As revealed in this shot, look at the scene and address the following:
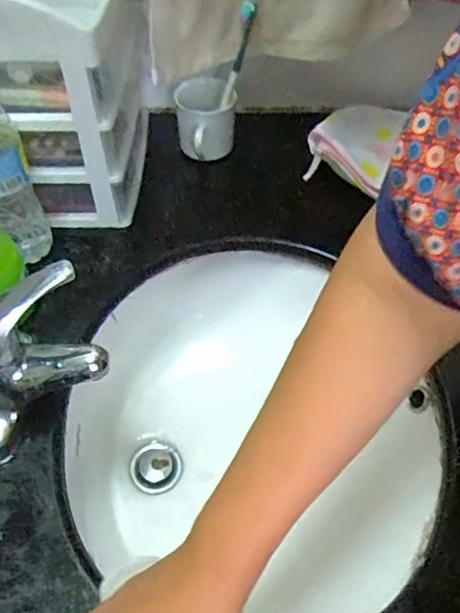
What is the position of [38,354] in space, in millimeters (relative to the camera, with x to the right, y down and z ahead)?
(-171, 44, 495)

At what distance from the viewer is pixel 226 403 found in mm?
716

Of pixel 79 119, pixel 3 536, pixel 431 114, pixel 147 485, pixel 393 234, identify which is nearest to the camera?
pixel 431 114

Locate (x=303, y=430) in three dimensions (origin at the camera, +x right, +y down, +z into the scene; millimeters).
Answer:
(48, 81, 363)

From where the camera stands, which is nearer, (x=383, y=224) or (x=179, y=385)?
(x=383, y=224)

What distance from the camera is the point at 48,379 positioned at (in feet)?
1.58

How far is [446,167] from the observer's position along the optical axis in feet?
0.95

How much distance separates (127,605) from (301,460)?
0.495 feet

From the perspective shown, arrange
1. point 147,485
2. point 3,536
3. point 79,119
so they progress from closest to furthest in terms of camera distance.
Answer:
point 3,536, point 79,119, point 147,485

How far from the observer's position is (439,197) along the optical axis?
0.29m

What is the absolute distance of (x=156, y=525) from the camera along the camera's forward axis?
0.62 metres

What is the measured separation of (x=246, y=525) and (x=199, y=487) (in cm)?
30.3

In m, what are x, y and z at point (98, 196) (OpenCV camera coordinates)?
(-0.154, -0.127, 0.657)

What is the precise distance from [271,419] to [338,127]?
460 millimetres

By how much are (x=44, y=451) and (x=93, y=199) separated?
0.30 m

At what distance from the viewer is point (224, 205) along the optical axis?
0.82 metres

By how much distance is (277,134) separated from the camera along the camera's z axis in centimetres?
83.0

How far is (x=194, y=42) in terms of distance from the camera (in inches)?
24.38

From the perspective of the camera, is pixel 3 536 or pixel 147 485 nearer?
pixel 3 536

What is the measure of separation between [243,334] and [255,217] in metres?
0.20

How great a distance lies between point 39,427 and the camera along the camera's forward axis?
1.681 ft

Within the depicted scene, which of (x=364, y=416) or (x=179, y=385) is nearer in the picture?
(x=364, y=416)

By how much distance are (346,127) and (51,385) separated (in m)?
0.48
